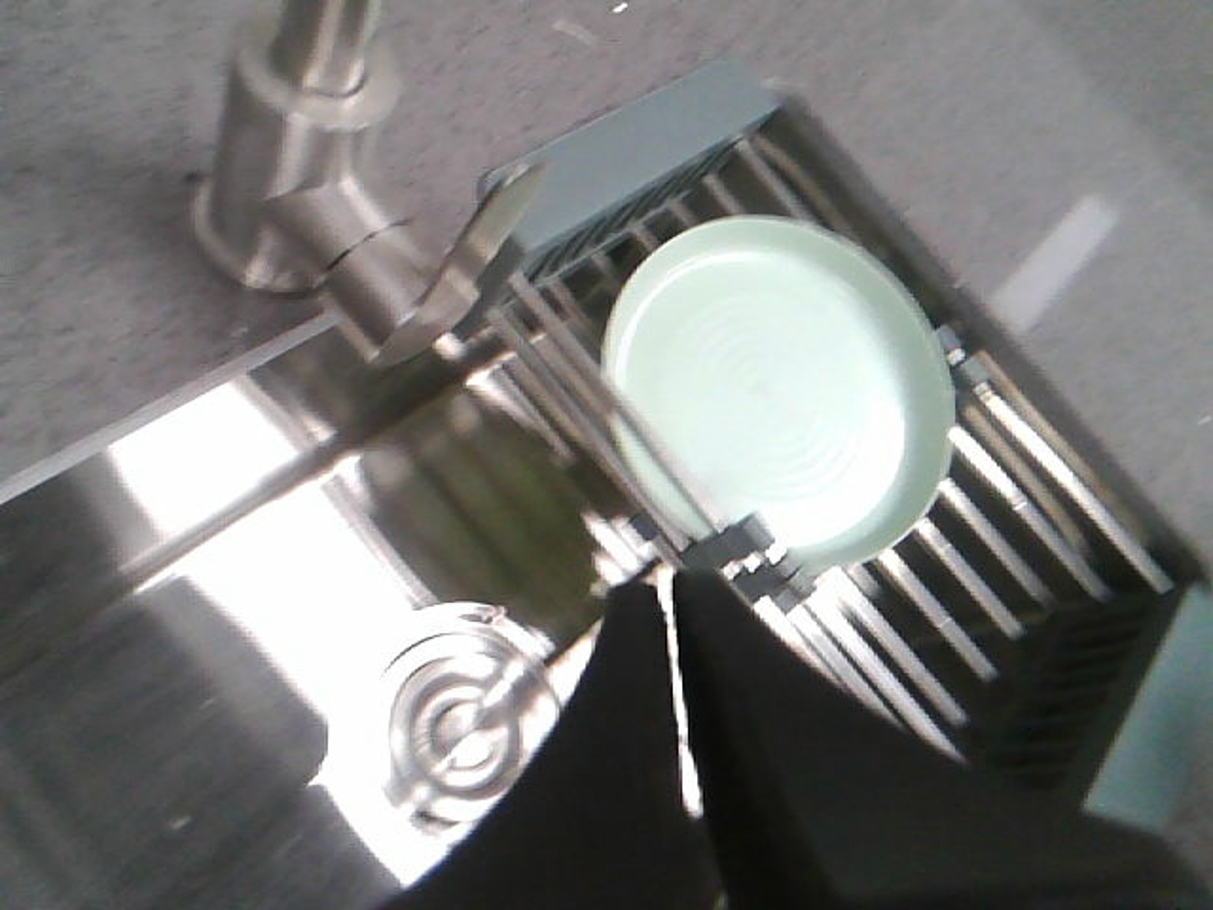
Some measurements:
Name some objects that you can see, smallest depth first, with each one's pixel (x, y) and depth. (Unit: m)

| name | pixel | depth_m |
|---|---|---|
| metal faucet | [285, 205] | 0.273 |
| light green plate | [793, 380] | 0.472 |
| metal dish rack | [1007, 628] | 0.477 |

